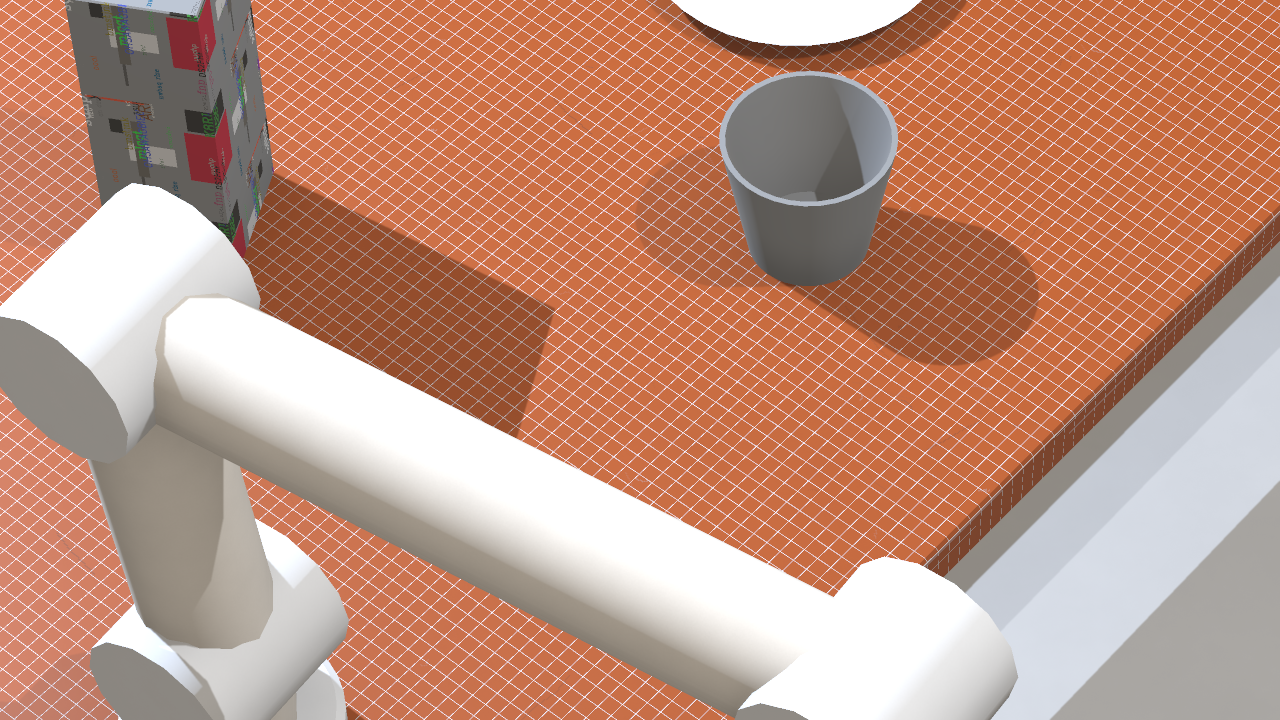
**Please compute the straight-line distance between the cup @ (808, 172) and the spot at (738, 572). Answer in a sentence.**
Taking depth into account, the cup @ (808, 172) and the spot at (738, 572) are 0.54 m apart.

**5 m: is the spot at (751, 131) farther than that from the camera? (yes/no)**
no

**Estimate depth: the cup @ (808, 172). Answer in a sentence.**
Measured from the camera, the cup @ (808, 172) is 2.41 m away.

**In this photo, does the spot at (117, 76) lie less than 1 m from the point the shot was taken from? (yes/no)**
no

